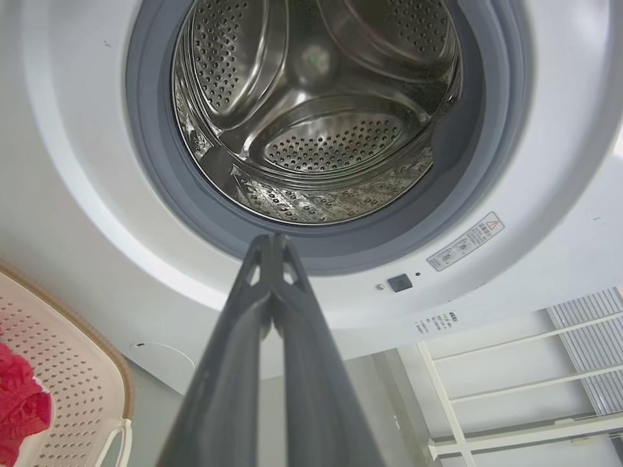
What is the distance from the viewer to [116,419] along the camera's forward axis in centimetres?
36.4

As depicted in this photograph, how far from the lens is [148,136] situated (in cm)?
29.3

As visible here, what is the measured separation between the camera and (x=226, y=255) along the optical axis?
383mm

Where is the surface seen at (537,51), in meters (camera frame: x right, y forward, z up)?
(0.168, 0.245, 0.136)

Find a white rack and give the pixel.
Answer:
[546,377]

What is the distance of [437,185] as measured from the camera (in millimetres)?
350

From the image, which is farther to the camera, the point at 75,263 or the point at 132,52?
the point at 75,263

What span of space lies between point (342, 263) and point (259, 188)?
15.48 inches

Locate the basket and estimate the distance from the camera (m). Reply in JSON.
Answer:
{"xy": [71, 350], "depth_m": 0.366}

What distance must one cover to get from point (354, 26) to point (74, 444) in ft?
2.454

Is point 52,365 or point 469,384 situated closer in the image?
point 52,365

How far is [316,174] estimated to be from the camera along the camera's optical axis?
74.0cm

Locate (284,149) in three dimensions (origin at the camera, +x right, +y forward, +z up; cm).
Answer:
(-6.2, 70.9, 18.8)

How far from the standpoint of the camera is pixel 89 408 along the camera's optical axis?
0.379 meters

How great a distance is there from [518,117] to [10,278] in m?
0.520

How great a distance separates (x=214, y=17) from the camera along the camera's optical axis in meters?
0.565

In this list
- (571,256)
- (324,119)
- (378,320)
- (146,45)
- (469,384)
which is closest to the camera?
(146,45)

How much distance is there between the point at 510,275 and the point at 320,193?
1.426 ft

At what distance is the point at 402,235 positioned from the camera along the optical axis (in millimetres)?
353
